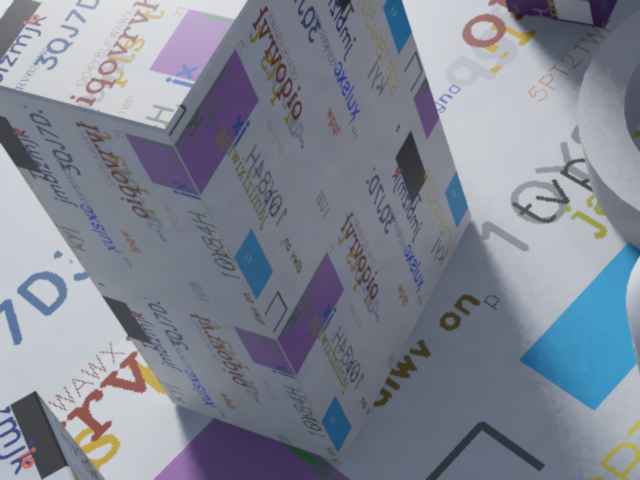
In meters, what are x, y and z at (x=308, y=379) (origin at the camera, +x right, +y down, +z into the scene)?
(-0.003, 0.040, 0.484)

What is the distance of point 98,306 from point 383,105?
149 mm

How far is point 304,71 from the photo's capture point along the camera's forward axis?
1.434ft

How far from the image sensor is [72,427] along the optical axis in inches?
21.79

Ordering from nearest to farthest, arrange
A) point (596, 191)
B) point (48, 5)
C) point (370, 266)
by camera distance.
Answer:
1. point (48, 5)
2. point (370, 266)
3. point (596, 191)

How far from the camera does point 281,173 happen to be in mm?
440

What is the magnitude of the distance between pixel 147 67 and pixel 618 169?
0.605 ft

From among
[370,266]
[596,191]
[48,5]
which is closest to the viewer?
[48,5]

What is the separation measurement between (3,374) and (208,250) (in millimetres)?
167

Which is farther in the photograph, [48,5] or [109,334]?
[109,334]

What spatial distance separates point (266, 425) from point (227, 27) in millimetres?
162

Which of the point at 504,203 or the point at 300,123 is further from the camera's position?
the point at 504,203

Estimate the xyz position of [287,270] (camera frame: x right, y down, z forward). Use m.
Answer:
(-0.009, 0.008, 0.456)

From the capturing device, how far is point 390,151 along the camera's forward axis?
1.619ft

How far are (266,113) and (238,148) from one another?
0.01 meters

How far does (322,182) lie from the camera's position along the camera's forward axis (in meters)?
0.46

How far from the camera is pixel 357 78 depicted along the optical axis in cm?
46.4

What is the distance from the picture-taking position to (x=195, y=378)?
0.52 meters

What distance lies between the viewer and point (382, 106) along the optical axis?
48.1 centimetres

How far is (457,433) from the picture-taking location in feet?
1.69

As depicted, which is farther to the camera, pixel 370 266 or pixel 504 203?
pixel 504 203

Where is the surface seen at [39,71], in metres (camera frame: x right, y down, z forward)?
(-0.068, -0.041, 0.410)

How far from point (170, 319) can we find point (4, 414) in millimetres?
55
